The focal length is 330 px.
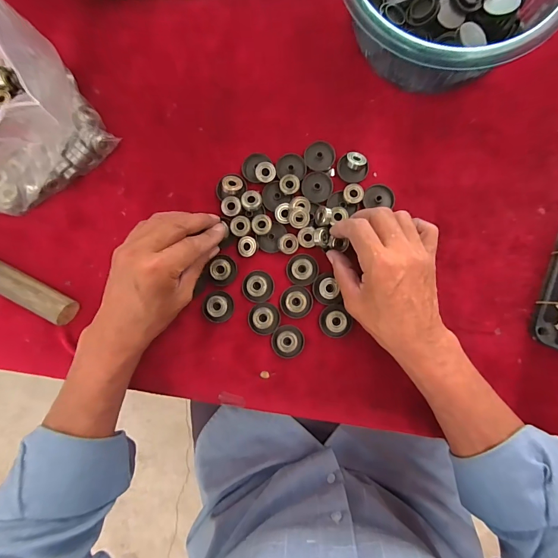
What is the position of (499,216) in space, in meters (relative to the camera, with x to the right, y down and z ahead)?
(0.232, -0.066, 0.331)

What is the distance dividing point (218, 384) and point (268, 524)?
15.3cm

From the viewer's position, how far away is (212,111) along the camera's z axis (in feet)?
1.251

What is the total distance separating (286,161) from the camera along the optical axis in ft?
1.172

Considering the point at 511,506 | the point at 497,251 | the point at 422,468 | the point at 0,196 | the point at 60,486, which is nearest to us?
the point at 511,506

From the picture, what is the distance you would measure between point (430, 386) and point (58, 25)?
0.564m

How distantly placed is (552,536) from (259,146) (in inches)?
17.23

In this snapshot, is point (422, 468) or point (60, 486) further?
point (422, 468)

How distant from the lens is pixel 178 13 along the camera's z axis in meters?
0.389

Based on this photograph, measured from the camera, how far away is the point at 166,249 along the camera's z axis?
0.296 meters

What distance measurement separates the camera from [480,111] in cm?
34.1

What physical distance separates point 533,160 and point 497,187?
0.148 ft

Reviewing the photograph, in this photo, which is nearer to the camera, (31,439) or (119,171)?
(31,439)

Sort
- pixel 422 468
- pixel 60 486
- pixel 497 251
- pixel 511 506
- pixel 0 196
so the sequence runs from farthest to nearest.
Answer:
pixel 422 468 > pixel 0 196 > pixel 497 251 > pixel 60 486 > pixel 511 506

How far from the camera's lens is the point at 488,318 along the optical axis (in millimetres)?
326

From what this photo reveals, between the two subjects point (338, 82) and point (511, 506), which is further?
point (338, 82)

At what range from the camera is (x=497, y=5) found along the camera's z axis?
314 millimetres

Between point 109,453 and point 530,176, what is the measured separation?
1.642 feet

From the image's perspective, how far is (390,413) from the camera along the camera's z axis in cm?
33.1

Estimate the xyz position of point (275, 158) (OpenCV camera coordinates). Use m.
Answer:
(-0.003, -0.133, 0.363)

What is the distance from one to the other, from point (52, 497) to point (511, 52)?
1.741 feet

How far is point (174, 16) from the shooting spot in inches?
15.29

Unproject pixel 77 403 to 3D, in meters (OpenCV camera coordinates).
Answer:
(-0.174, 0.108, 0.305)
